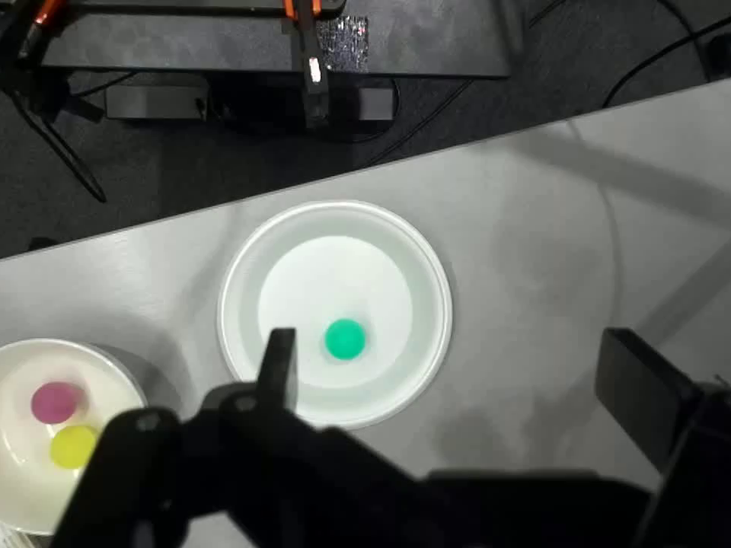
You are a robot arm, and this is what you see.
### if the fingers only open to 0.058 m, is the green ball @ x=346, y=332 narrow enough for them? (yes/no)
yes

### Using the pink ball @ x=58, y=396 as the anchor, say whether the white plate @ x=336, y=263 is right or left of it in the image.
right

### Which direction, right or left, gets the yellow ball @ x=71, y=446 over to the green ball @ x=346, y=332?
right

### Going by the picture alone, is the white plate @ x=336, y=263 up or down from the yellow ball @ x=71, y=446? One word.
up

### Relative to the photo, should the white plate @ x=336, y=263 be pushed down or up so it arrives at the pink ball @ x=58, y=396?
down

